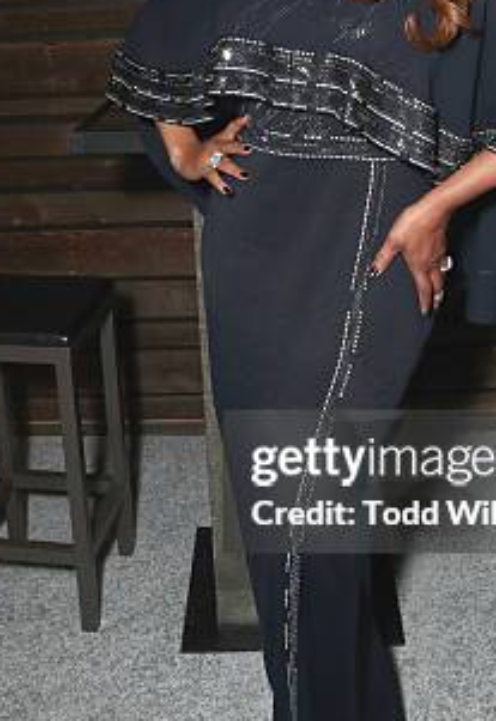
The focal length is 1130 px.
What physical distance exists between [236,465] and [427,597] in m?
0.97

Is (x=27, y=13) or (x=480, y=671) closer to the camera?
(x=480, y=671)

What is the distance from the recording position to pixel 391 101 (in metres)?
1.53

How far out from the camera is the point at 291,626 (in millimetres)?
1761

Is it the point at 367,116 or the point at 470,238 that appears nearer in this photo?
the point at 367,116

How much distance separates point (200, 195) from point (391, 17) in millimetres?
528

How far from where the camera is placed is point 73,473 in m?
2.41

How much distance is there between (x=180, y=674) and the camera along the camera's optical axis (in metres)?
2.37

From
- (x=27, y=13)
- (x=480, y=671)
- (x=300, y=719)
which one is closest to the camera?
(x=300, y=719)

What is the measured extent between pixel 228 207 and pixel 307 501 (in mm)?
456

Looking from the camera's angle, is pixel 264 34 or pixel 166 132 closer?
pixel 264 34

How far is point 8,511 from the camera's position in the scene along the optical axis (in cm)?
285

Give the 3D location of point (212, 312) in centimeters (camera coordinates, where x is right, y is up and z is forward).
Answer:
(-6, 8, 175)

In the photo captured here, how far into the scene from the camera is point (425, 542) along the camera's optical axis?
2.79 metres

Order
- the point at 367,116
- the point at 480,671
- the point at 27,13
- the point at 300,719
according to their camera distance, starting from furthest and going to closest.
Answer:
1. the point at 27,13
2. the point at 480,671
3. the point at 300,719
4. the point at 367,116

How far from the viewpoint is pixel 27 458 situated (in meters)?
3.33

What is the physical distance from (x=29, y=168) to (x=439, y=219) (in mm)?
1872

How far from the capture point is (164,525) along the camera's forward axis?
293 centimetres

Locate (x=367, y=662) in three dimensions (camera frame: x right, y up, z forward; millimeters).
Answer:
(207, -513, 1993)

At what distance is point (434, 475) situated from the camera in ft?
10.2

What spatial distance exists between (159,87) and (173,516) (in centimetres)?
143

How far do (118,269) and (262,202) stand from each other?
5.49 ft

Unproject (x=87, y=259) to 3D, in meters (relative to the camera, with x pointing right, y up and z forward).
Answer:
(-0.46, 0.29, 3.28)
